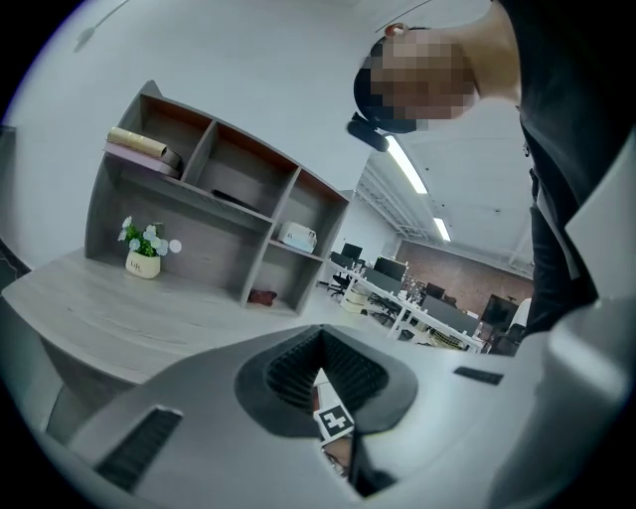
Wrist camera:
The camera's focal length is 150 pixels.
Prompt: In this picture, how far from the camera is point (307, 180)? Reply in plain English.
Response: Roughly 54.5 cm from the viewpoint.

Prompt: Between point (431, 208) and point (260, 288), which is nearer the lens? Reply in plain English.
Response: Point (260, 288) is closest.

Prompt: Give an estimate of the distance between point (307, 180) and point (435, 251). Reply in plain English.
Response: Roughly 514.6 cm.

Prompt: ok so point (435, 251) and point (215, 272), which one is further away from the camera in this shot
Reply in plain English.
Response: I think point (435, 251).

